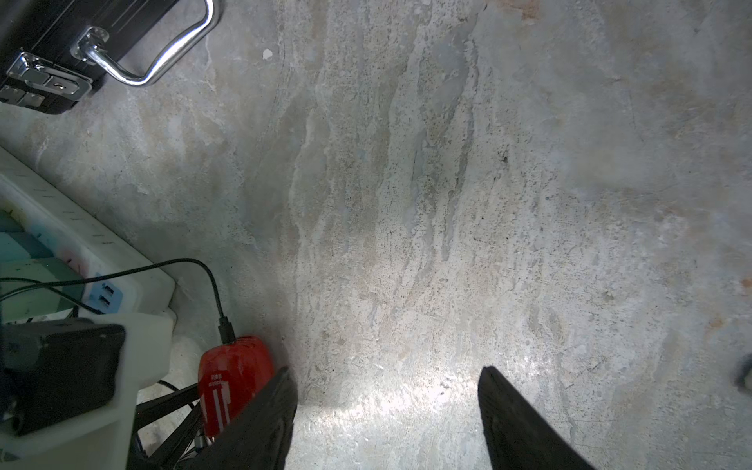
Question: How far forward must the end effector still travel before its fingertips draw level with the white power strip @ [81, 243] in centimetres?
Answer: Along the gripper's pointing direction, the white power strip @ [81, 243] lies ahead of the fingertips by 12.8 cm.

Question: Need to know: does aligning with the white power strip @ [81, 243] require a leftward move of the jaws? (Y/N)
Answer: Y.

